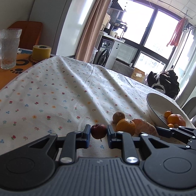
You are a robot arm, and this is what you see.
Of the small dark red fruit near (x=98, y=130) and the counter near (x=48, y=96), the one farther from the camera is the counter.
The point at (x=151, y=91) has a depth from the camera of 52cm.
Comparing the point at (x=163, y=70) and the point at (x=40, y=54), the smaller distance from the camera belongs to the point at (x=40, y=54).
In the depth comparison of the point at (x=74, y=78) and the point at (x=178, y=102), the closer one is the point at (x=74, y=78).
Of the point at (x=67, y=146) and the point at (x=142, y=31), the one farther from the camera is the point at (x=142, y=31).
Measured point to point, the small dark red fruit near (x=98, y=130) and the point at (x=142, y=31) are 301cm apart.
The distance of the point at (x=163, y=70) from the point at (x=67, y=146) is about 304cm.
